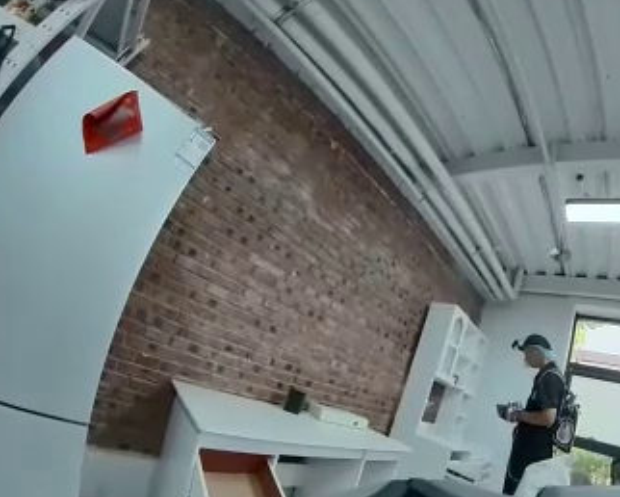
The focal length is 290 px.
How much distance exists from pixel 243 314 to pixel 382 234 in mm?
1164

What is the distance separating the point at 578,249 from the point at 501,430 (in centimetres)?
203.0

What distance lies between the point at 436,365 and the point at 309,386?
1.057 meters

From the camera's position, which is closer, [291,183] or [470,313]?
[291,183]

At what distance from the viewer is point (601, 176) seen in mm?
1458

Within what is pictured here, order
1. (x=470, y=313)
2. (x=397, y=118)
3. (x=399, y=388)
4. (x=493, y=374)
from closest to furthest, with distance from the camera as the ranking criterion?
(x=397, y=118) < (x=399, y=388) < (x=493, y=374) < (x=470, y=313)

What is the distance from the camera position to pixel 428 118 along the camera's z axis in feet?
6.720

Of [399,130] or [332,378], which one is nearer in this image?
[332,378]

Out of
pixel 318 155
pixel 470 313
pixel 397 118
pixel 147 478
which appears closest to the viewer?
pixel 147 478

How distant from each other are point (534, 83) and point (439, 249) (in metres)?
1.599

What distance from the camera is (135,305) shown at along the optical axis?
50.36 inches

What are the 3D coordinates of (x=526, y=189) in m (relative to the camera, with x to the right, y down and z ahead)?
(1.674, -0.585, 2.006)

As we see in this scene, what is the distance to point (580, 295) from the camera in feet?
7.426

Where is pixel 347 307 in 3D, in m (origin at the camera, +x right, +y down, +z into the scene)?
(0.243, 0.386, 1.936)

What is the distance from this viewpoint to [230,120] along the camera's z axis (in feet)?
5.223

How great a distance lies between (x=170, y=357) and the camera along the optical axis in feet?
4.345

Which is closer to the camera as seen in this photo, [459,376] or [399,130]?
[399,130]

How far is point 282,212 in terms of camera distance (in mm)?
1732

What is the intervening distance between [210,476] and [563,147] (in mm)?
2609

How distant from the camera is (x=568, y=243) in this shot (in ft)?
6.884

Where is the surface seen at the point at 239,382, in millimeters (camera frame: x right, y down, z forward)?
(-404, 684, 1482)

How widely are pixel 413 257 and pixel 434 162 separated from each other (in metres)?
0.823

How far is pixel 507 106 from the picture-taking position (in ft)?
5.339
